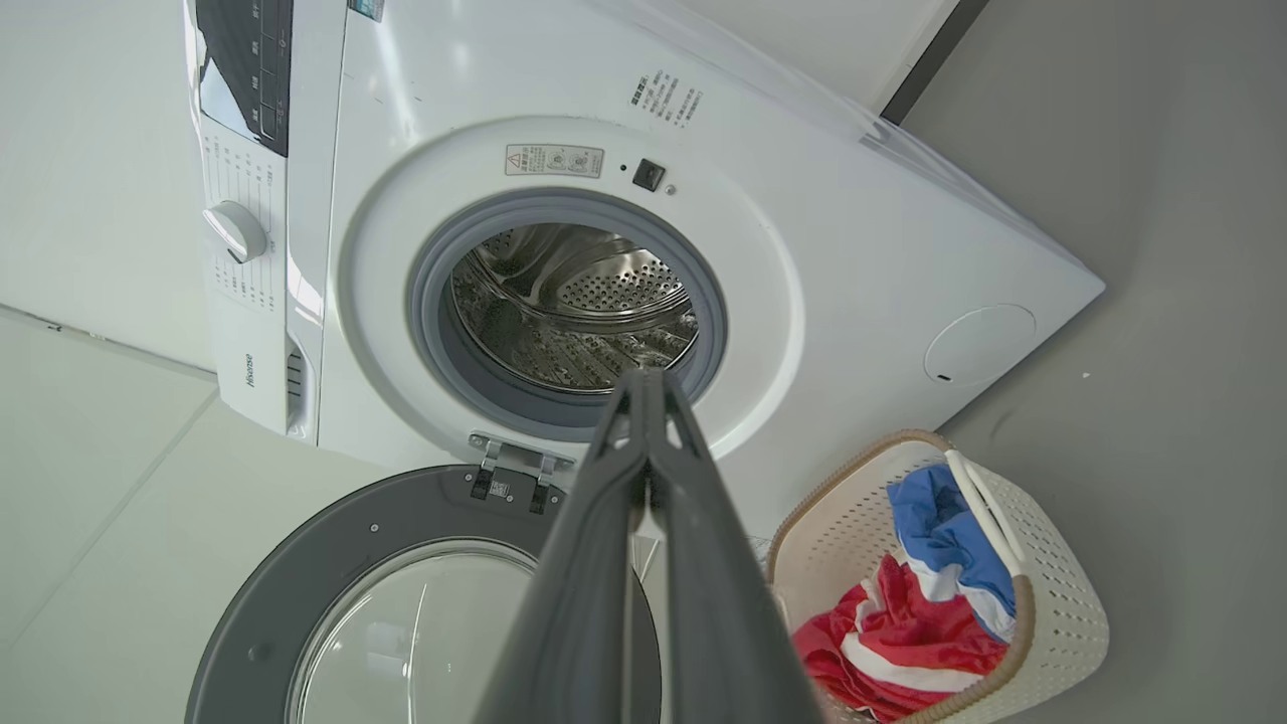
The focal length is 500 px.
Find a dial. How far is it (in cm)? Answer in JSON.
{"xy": [235, 232], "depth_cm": 44.0}
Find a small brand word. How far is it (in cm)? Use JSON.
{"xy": [249, 371], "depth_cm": 57.4}
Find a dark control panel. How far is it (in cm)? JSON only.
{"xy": [241, 59], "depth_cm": 36.0}
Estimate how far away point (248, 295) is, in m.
0.502
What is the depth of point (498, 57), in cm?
35.0
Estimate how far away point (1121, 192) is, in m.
0.505
